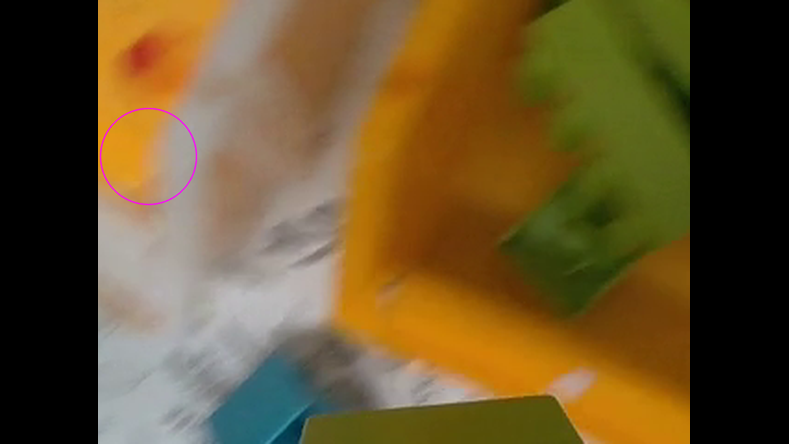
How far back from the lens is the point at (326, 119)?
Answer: It's about 8.7 in away.
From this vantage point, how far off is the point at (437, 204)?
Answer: That's 8.5 in.
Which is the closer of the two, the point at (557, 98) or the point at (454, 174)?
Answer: It looks like the point at (557, 98) is nearer.
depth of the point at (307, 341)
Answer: Around 8.8 in.
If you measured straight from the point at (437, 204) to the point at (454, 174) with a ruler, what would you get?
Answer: I get 0.4 in.
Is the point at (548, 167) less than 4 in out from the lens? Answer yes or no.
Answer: No
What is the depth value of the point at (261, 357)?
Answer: About 8.8 in.
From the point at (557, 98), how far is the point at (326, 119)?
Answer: Looks like 2.8 in.
